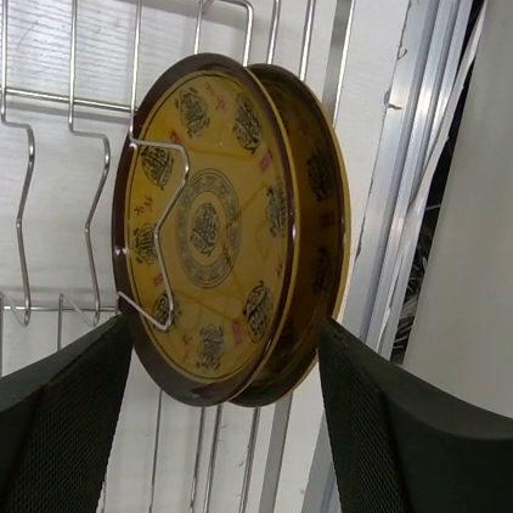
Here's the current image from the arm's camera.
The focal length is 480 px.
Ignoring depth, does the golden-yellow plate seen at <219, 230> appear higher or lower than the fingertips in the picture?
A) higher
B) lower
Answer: A
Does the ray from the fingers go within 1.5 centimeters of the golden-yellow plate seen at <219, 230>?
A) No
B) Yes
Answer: A
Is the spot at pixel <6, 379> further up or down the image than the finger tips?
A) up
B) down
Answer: B
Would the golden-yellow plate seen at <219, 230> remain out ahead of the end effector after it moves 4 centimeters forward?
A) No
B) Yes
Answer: B
